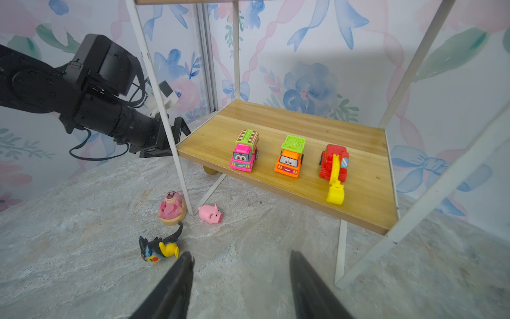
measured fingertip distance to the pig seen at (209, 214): 26.5 centimetres
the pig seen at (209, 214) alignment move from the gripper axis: 5.8 centimetres to the left, 15.8 centimetres down
